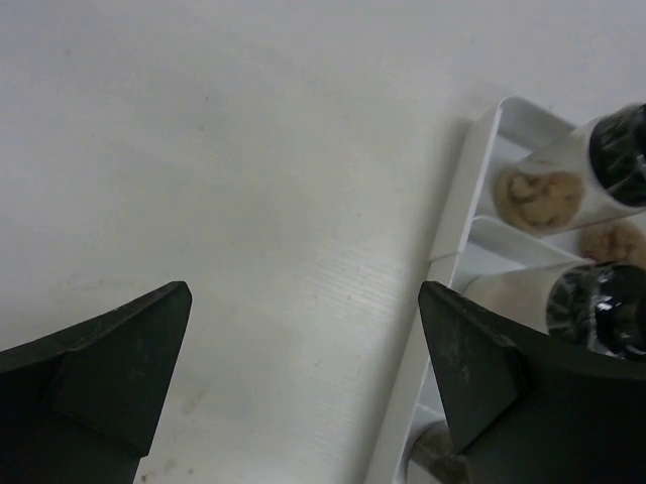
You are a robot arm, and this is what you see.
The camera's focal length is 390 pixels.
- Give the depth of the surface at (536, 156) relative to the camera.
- approx. 28.2 cm
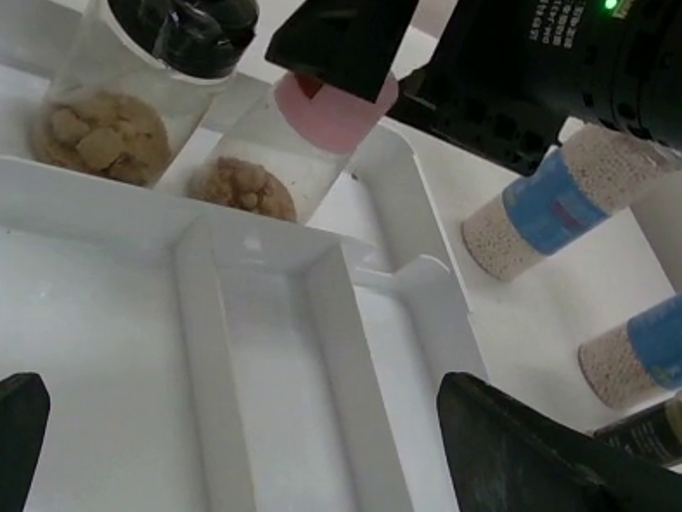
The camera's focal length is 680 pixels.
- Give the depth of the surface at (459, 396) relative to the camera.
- approx. 13.6 cm
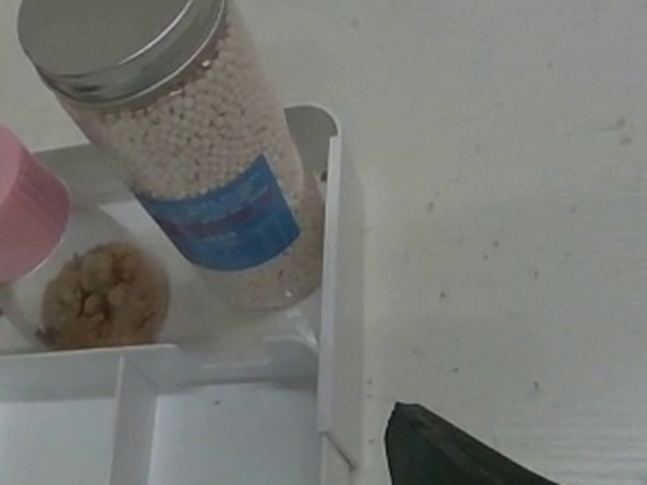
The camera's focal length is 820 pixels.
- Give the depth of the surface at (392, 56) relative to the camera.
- approx. 38.8 cm
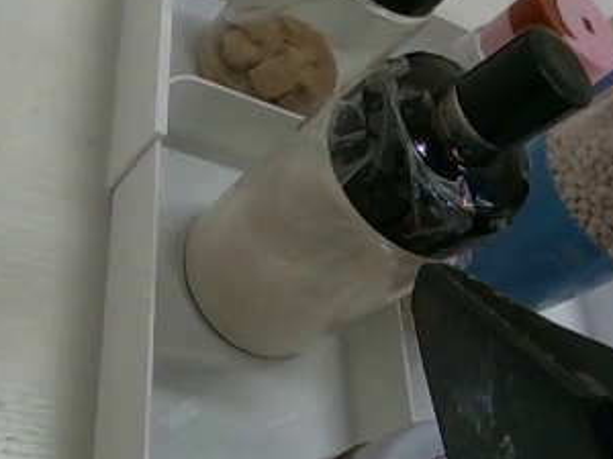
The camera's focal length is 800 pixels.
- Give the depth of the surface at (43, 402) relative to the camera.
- approx. 23.8 cm
